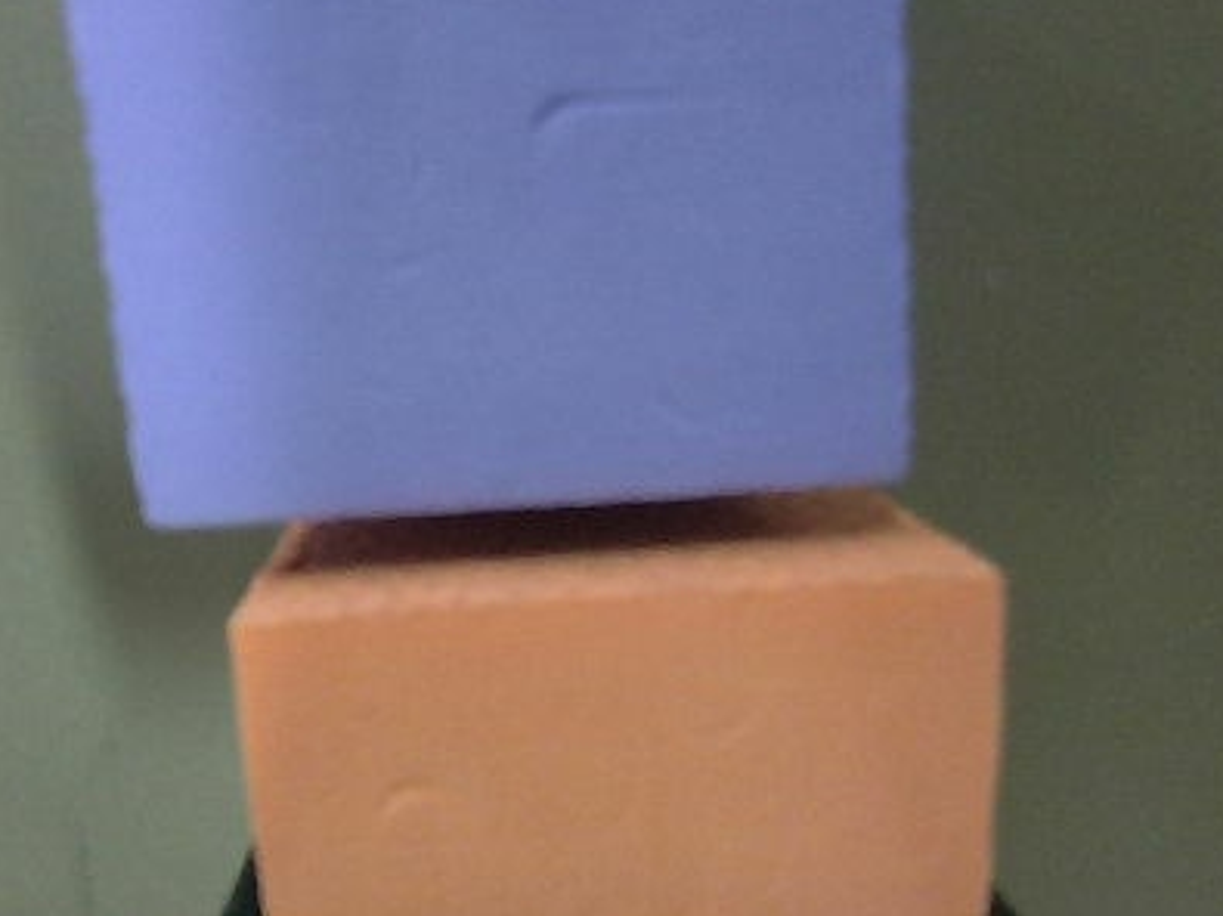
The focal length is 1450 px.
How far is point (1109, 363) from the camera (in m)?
0.17
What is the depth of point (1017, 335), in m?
0.17
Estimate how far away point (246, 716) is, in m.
0.11
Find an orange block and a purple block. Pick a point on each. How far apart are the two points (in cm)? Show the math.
Orange block: pixel (626, 784), depth ≈ 10.9 cm
Purple block: pixel (493, 69), depth ≈ 10.4 cm
Gap in the image plane ≈ 5.3 cm
Depth gap = 10.9 - 10.4 = 0.5 cm
Straight-line distance = √(gap in the image plane² + depth gap²) = √(5.3² + 0.5²) = 5.3 cm
